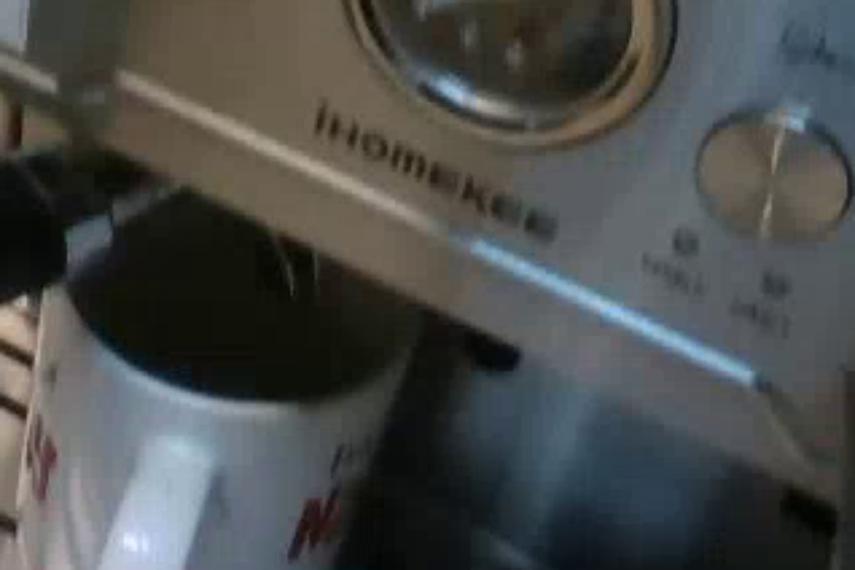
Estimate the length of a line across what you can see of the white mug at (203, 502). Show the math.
True size ≈ 7.7 cm
Edges: (26, 435), (335, 552)
Apparent size = √((335 − 26)² + (552 − 435)²) = 330 px
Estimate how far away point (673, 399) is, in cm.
24.0
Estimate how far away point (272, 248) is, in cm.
36.1
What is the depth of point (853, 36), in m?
0.20
